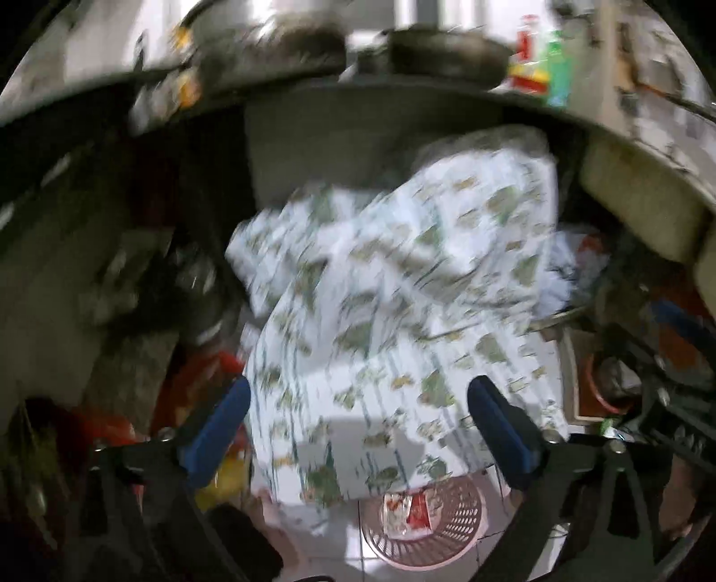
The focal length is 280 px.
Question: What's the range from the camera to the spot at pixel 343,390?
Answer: About 47.4 centimetres

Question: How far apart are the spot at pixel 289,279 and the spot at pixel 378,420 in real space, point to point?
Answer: About 27.5 centimetres

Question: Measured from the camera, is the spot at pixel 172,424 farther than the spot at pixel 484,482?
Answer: Nope

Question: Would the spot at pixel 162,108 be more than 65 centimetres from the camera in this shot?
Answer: Nope

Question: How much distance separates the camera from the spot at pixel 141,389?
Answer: About 45.0 centimetres

